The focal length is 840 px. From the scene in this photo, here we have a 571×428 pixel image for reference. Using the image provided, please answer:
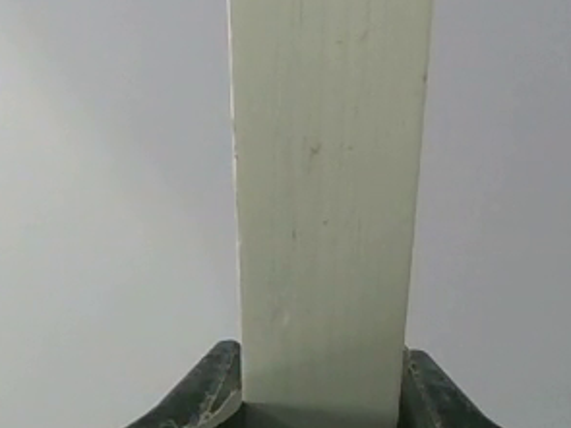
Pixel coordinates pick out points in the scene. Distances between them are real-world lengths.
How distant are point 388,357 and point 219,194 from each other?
537 millimetres

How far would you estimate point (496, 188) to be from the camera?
24.54 inches

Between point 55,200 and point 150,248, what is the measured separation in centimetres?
8.0

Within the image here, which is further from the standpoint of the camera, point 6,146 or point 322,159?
point 6,146

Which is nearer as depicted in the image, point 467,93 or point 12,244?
point 467,93

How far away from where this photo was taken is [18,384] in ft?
2.260

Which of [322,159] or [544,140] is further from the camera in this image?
[544,140]

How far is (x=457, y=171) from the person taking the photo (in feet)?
2.044

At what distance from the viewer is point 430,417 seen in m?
0.100

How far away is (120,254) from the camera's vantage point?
25.88 inches

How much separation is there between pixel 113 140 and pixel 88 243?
0.083 metres

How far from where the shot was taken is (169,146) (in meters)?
0.637

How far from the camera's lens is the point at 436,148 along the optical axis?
62.1 centimetres

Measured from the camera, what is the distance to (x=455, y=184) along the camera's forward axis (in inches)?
24.62

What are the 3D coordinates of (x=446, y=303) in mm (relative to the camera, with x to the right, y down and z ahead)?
(125, 69, 645)

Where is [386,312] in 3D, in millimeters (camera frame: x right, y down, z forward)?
(13, 12, 105)

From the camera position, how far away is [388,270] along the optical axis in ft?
0.335

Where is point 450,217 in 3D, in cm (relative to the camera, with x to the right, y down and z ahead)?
(12.5, 0.3, 63.1)

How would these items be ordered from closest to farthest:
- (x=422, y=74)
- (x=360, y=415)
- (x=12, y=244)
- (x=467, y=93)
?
1. (x=422, y=74)
2. (x=360, y=415)
3. (x=467, y=93)
4. (x=12, y=244)

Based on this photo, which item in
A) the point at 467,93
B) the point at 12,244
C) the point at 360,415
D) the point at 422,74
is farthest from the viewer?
the point at 12,244
